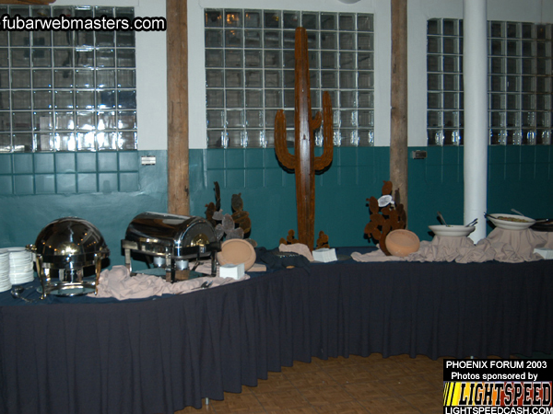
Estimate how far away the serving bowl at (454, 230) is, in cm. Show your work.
Opposite edges: (428, 228), (475, 228)
True span ≈ 38.9 cm
Span in the image = 475 − 428 = 47 px
Focal length ≈ 620 px
Depth = focal length × true span / span in the image = 620 × 38.9 / 47 = 513.1 cm
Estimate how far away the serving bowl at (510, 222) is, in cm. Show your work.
Opposite edges: (486, 217), (535, 222)
True span ≈ 38.9 cm
Span in the image = √((535 − 486)² + (222 − 217)²) = 49 px
Depth = focal length × true span / span in the image = 620 × 38.9 / 49 = 492.2 cm
